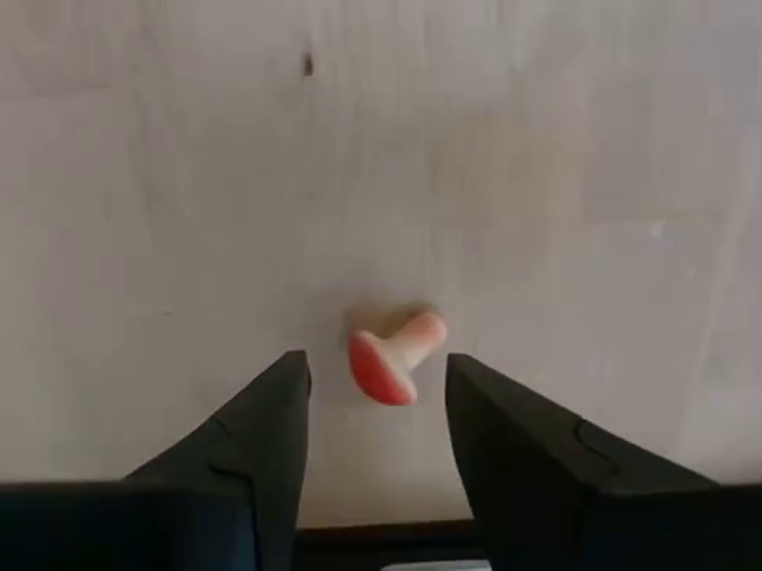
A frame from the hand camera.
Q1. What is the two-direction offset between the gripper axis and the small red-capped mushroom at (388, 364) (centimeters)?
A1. It's 0.8 centimeters to the right and 2.6 centimeters down in the gripper's frame.

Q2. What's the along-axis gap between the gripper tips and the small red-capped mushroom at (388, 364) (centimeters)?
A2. Around 5.2 centimeters to go.

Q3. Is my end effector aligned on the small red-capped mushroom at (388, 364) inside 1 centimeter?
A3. no

